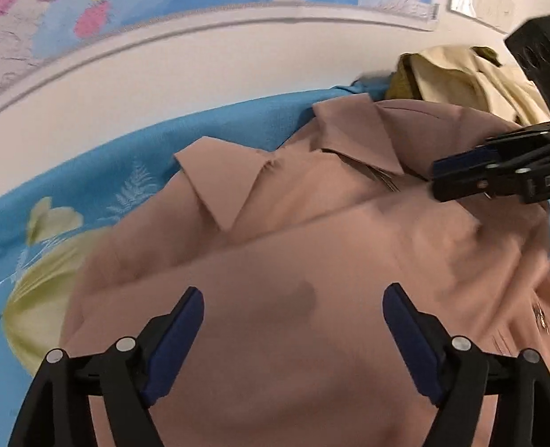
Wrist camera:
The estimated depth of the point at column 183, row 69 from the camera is 8.0in.
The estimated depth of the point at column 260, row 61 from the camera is 8.8in.
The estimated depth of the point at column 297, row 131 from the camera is 11.2in.
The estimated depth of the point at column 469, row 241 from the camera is 7.8in.
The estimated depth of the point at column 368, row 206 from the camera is 8.5in.
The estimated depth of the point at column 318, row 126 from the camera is 10.7in.
